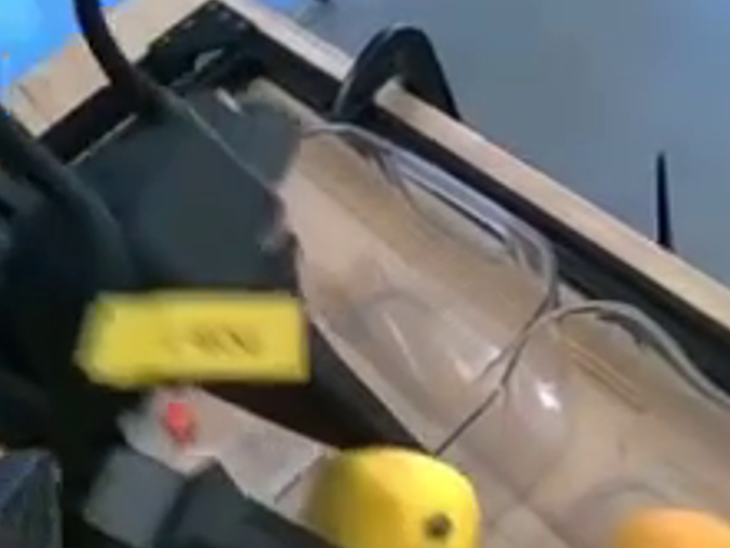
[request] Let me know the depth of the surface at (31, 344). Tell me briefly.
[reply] The surface at (31, 344) sits about 25.7 centimeters away.
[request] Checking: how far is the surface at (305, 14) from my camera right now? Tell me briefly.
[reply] The depth is 233.4 centimeters.
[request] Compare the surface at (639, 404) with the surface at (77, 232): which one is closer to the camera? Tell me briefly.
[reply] Should be the surface at (77, 232).
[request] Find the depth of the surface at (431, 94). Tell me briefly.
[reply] Looks like 66.5 centimeters.
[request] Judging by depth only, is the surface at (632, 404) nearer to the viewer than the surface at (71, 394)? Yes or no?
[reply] no
